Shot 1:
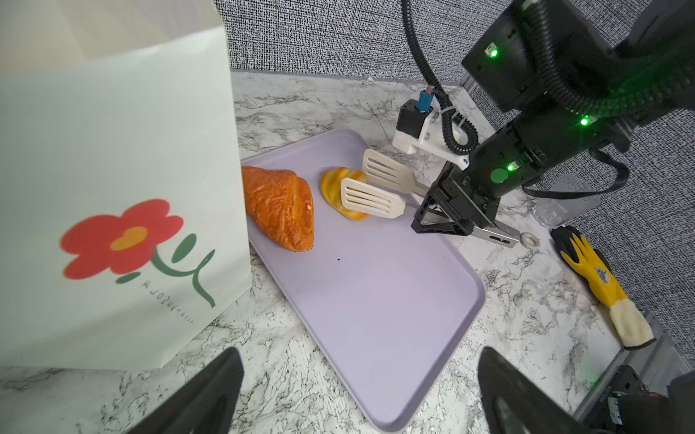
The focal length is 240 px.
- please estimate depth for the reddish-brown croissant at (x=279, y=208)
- 30.3 cm.
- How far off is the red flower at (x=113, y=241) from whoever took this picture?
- 9.3 cm.
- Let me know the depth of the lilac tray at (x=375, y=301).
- 33.6 cm.
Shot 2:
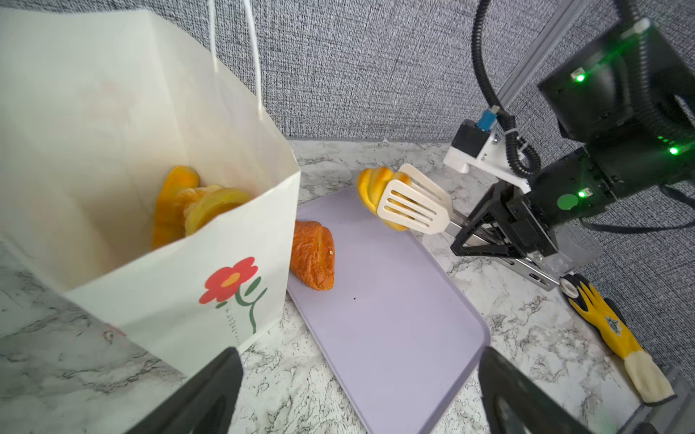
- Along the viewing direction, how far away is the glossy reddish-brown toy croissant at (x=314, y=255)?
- 37.5 cm.
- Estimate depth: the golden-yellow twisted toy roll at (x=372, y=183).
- 31.4 cm.
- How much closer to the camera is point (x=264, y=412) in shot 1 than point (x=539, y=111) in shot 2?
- 45.3 cm.
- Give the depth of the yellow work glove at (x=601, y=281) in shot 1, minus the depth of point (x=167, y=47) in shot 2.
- 27.6 cm.
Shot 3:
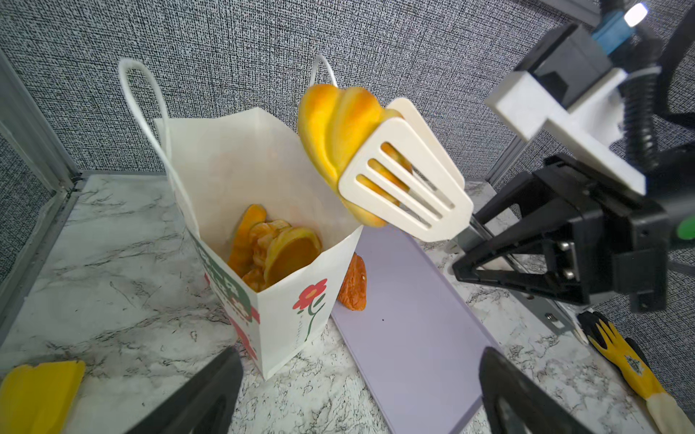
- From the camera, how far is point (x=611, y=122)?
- 13.3 cm.
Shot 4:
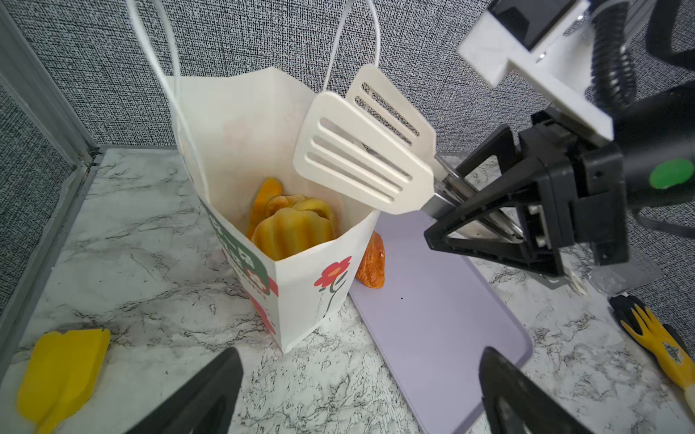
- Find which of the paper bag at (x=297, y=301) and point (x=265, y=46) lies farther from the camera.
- Point (x=265, y=46).
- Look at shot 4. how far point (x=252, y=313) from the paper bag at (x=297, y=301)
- 20.3 cm.
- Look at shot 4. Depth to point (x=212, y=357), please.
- 33.1 cm.
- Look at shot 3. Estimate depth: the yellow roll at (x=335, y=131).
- 13.8 cm.
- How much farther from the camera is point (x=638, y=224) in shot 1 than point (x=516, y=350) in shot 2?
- 10.4 cm.
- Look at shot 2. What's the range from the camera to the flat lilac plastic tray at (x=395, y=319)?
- 39.6 cm.
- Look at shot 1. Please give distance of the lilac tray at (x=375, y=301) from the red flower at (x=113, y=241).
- 28.6 cm.
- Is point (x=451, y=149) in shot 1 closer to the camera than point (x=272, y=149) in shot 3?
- Yes.
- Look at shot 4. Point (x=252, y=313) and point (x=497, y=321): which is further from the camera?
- Point (x=497, y=321).
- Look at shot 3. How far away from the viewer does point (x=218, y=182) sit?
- 32.4 cm.
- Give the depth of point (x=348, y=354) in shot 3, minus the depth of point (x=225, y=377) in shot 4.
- 31.8 cm.
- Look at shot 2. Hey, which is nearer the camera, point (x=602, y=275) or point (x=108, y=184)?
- Point (x=108, y=184).
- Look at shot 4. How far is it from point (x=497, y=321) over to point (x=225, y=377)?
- 50.0 cm.
